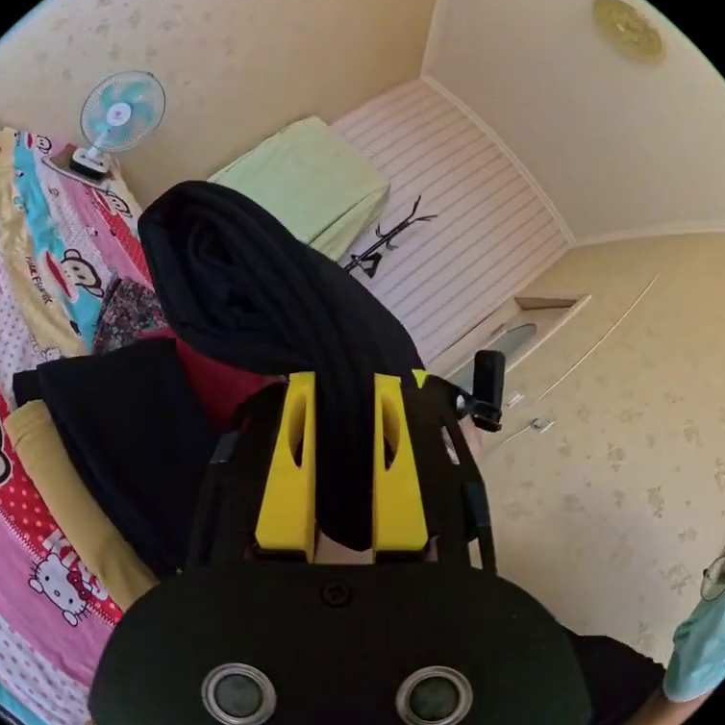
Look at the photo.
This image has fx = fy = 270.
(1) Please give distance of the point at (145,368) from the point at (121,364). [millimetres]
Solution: 36
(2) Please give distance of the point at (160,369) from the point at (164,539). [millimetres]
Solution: 229
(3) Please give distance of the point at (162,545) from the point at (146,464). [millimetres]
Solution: 91
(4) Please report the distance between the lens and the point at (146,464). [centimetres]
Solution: 22.8
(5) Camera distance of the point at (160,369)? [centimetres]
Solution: 32.2
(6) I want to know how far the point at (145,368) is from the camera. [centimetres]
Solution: 30.5
